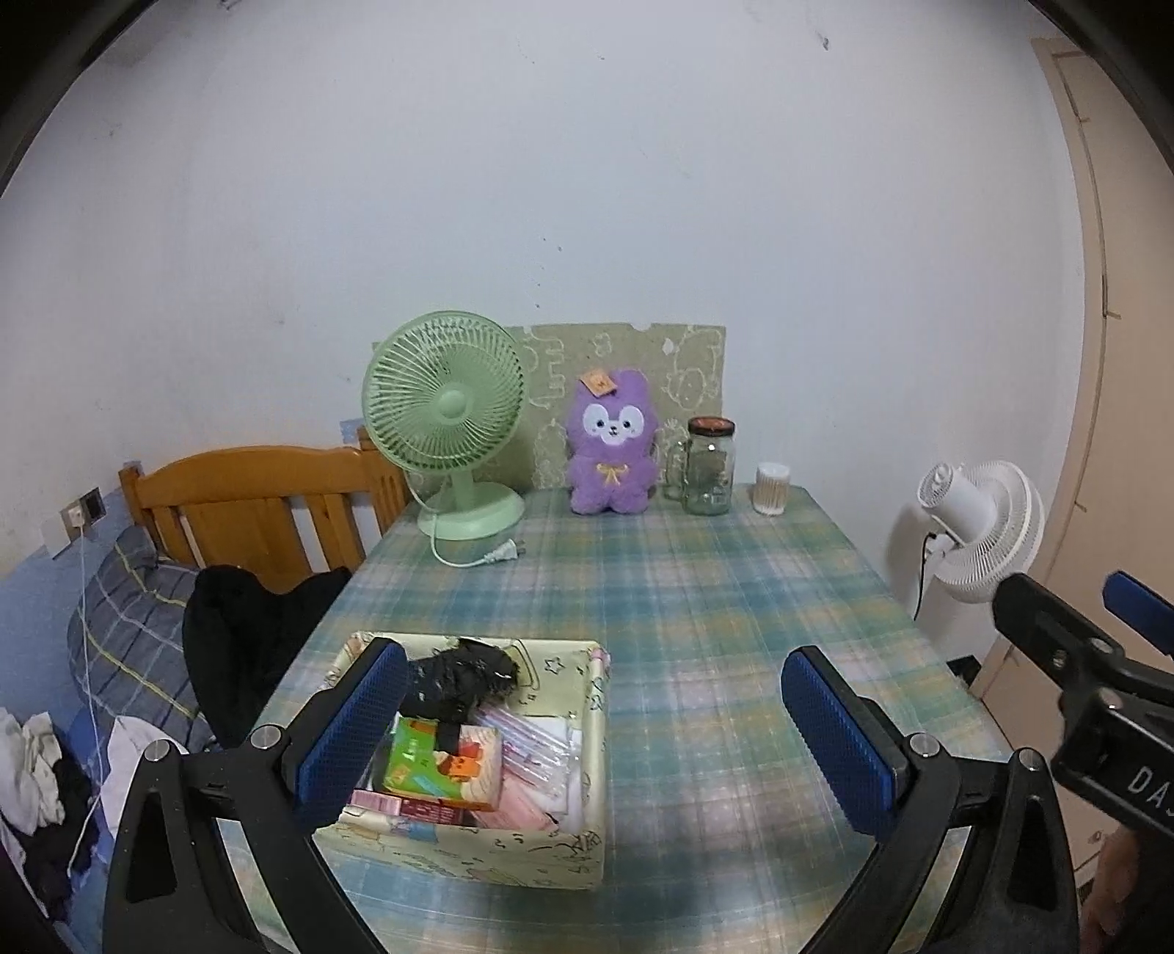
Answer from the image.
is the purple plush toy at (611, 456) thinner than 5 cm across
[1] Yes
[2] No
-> 2
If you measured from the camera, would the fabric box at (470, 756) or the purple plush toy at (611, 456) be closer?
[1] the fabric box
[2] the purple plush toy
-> 1
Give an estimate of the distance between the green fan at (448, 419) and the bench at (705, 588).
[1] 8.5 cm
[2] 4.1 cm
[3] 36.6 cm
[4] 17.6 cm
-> 3
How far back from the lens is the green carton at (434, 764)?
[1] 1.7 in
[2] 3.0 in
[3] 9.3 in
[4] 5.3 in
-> 3
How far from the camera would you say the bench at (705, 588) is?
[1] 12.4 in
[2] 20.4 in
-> 2
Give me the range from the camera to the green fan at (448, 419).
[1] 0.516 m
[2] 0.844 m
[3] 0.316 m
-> 1
